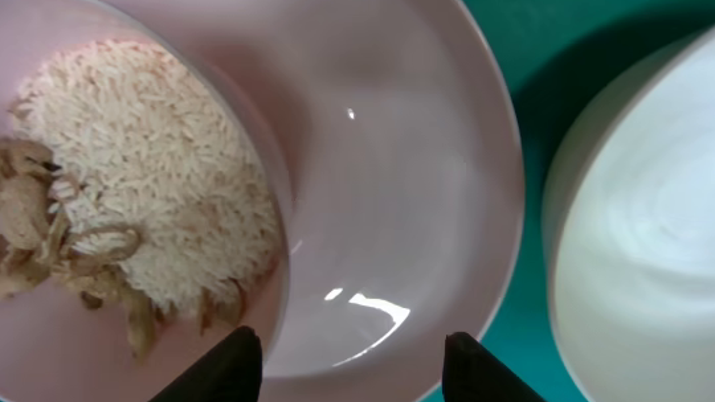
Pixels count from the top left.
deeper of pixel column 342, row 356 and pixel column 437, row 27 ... Pixel column 342, row 356
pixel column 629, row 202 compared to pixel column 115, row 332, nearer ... Pixel column 629, row 202
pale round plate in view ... Yes
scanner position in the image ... Scanner not visible
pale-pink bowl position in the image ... column 127, row 158
